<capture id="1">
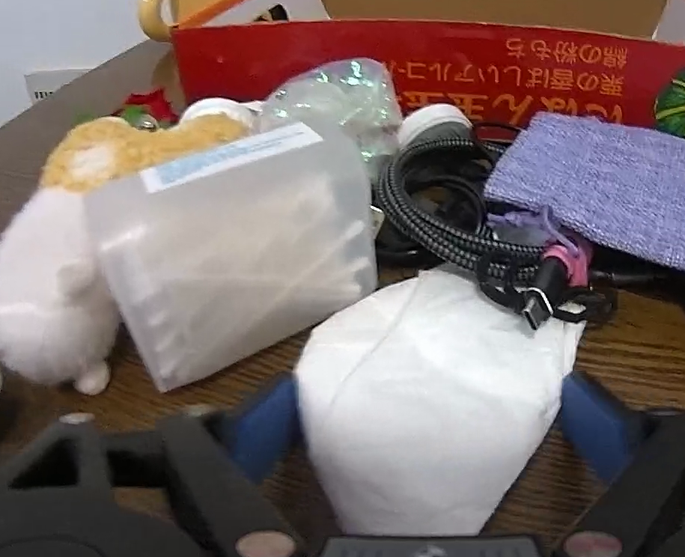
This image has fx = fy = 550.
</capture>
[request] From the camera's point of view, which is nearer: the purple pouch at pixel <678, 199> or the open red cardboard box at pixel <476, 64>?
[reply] It's the purple pouch.
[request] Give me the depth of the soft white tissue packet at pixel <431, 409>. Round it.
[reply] The depth is 13 cm.
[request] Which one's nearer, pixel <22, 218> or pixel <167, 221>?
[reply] Pixel <167, 221> sits closer.
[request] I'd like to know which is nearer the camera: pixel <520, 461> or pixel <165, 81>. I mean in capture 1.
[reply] Pixel <520, 461> is closer.
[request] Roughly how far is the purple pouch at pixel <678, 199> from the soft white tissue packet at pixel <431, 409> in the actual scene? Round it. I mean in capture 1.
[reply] About 13 cm.
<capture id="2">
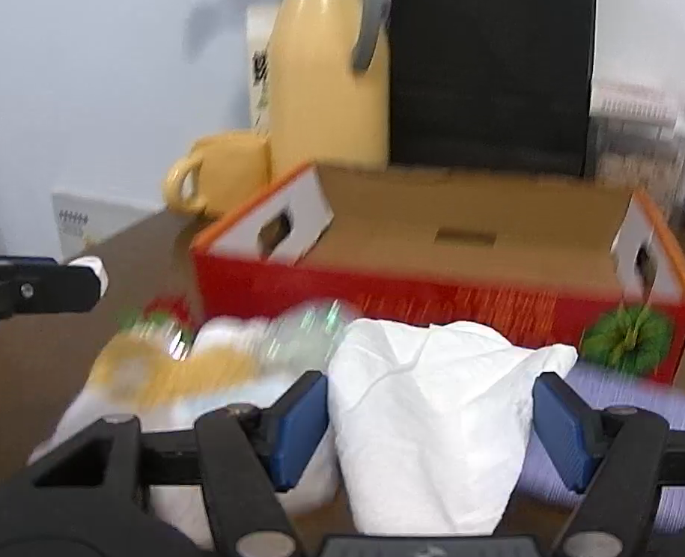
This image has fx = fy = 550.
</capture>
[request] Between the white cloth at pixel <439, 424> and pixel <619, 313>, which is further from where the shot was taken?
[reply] Pixel <619, 313> sits farther back.
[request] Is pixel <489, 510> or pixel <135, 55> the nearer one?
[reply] Going with pixel <489, 510>.
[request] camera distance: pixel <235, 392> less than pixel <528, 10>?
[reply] yes
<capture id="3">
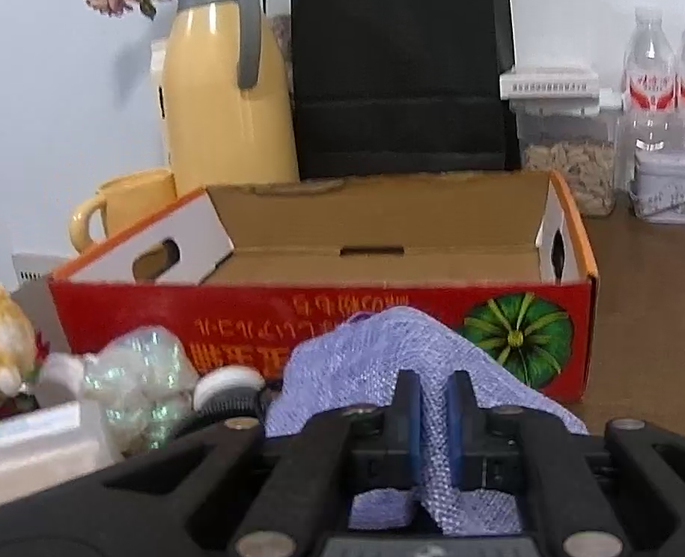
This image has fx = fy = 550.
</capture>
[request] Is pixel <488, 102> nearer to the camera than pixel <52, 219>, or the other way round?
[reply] Pixel <488, 102> is nearer.
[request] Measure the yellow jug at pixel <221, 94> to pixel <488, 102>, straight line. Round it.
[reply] My estimate is 27 cm.
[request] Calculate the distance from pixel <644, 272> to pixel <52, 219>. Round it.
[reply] About 117 cm, straight-line.
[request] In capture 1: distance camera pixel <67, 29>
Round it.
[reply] 100 cm or so.
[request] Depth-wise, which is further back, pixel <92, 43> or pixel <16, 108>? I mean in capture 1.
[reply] Pixel <16, 108> sits farther back.
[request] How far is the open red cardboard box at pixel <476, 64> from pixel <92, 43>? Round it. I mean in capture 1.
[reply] Around 102 cm, point to point.
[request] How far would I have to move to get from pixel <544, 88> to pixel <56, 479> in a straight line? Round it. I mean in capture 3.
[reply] Approximately 49 cm.
